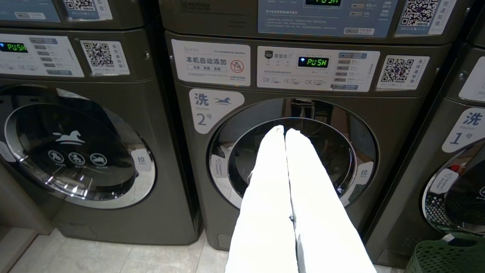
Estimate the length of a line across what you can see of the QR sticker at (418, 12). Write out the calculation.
Real size ≈ 6.6 cm
Opposite edges: (402, 12), (434, 13)
Size in the image = √((434 - 402)² + (13 - 12)²) = 32 px
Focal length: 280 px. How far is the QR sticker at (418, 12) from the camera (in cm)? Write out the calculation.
Distance from the camera = focal length · real size / size in the image = 280 · 6.6 / 32 = 57.8 cm
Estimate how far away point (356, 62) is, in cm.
64.7
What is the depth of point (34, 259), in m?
1.27
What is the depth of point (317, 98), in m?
0.72
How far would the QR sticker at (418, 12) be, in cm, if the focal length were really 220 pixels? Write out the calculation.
Distance from the camera = focal length · real size / size in the image = 220 · 6.6 / 32 = 45.4 cm
